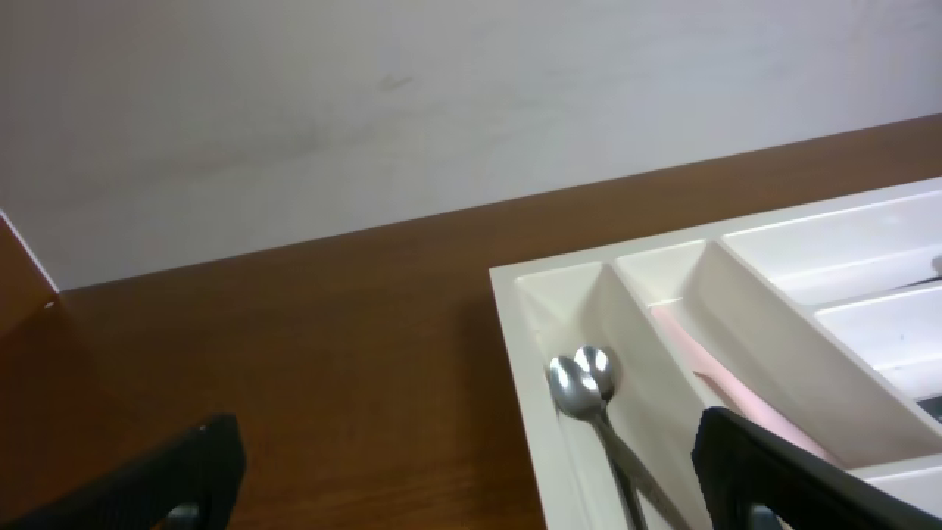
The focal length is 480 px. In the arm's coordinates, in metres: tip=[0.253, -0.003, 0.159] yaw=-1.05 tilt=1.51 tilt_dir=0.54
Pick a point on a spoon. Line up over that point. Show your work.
Spoon: at (574, 387)
Where the gripper would land: below the picture
Offset right in the picture ≈ 0.038 m
Offset up in the picture ≈ 0.161 m
Picture right, in the arm's axes = (cos(yaw), sin(yaw)) = (cos(-1.05), sin(-1.05)) = (0.498, -0.867)
Picture up, in the arm's axes = (-sin(yaw), cos(yaw)) = (0.867, 0.498)
Move = offset right × picture right + offset up × picture up = 0.038 × (0.498, -0.867) + 0.161 × (0.867, 0.498) = (0.159, 0.047) m
Target = tip + move = (0.253, -0.003) + (0.159, 0.047) = (0.412, 0.044) m
Distance to move = √(0.159² + 0.047²) = 0.166 m
Lined up before the move (within 0.02 m)? 0.166 ≥ 0.02, so no
